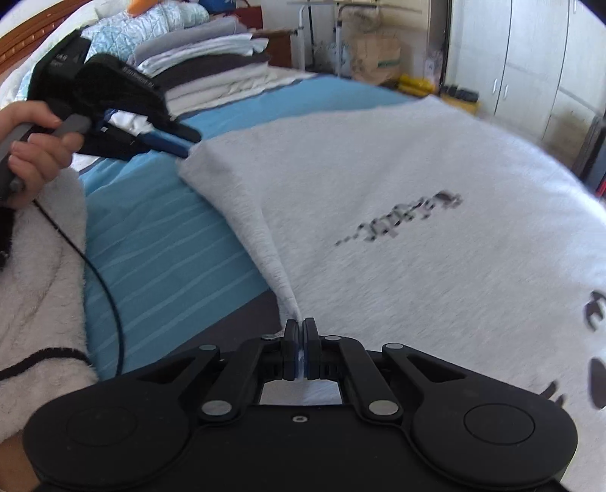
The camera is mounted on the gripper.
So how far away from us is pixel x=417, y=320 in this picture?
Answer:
7.0 inches
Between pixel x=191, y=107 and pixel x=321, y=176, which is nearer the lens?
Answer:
pixel x=321, y=176
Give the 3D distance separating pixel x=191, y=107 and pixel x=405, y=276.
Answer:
23.7 inches
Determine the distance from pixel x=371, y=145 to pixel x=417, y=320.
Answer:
9.8 inches
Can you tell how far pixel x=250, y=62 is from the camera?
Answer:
21.9 inches
